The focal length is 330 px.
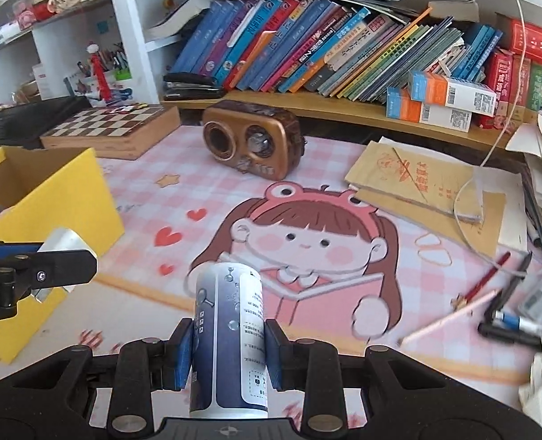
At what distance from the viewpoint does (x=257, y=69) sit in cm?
59.2

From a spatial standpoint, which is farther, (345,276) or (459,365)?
(345,276)

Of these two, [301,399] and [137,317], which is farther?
[137,317]

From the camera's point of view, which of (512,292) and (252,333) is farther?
(512,292)

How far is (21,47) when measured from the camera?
2.920ft

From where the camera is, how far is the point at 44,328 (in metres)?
0.266

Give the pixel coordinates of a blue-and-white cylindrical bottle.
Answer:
(228,335)

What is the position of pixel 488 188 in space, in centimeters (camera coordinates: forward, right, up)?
(39.2, 30.5, 4.9)

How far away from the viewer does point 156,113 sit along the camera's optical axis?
56.8cm

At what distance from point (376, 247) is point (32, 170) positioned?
450mm

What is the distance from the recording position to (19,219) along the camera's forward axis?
9.20 inches

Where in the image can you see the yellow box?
[74,201]

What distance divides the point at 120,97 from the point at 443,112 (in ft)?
2.231

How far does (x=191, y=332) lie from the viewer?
11.7cm

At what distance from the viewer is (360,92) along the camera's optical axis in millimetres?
550

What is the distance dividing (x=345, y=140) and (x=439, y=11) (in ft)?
0.977

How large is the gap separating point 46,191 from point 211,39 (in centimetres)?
46.9

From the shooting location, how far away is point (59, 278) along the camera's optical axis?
0.138 meters

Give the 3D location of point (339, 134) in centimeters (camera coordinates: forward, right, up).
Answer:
(55.0, 11.8, 14.6)
